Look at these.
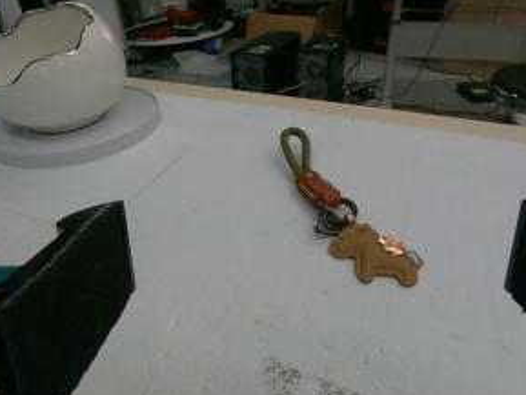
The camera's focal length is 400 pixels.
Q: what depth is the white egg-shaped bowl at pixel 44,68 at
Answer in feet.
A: 1.1 ft.
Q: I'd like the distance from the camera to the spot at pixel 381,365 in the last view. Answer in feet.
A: 0.6 ft.
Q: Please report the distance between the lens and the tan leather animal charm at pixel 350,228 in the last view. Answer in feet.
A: 0.9 ft.
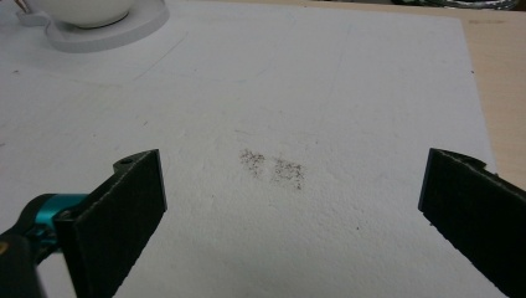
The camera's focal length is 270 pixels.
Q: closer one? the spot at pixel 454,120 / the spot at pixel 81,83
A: The spot at pixel 454,120.
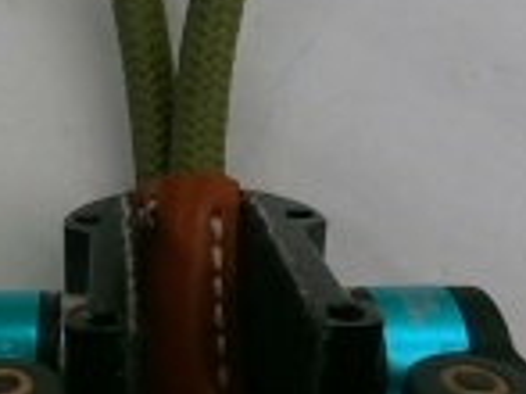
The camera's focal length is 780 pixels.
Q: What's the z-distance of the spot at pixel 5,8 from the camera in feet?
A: 0.4 ft.
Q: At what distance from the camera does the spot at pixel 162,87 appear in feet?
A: 0.3 ft.
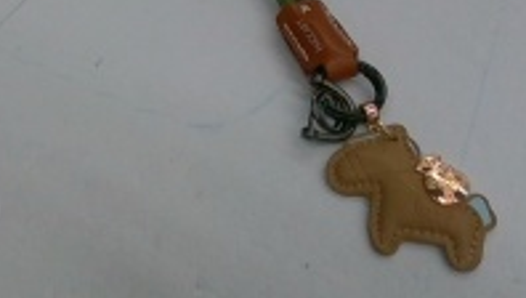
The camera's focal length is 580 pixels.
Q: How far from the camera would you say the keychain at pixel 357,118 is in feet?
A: 0.7 ft.
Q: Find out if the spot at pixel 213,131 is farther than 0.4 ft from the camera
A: Yes.
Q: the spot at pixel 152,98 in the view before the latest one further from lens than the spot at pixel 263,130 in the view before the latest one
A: No.
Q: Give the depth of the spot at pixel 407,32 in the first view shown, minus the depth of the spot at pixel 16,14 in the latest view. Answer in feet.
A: 4.9 ft.
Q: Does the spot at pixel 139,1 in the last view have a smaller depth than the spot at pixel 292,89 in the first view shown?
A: Yes.
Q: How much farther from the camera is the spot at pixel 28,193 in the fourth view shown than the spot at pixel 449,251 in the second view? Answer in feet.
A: 0.2 ft.
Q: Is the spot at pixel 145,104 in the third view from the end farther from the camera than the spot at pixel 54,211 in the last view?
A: Yes.
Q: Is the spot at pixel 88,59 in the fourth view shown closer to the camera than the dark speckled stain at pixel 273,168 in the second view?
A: No.
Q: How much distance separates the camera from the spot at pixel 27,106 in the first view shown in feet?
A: 1.1 ft.
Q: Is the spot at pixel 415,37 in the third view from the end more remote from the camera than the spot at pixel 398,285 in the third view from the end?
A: Yes.
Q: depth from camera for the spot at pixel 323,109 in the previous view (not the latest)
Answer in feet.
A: 0.4 ft.
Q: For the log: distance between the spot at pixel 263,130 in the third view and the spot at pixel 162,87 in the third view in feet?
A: 0.1 ft.
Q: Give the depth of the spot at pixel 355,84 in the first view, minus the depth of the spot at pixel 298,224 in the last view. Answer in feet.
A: 6.2 ft.
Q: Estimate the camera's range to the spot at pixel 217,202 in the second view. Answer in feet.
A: 0.6 ft.
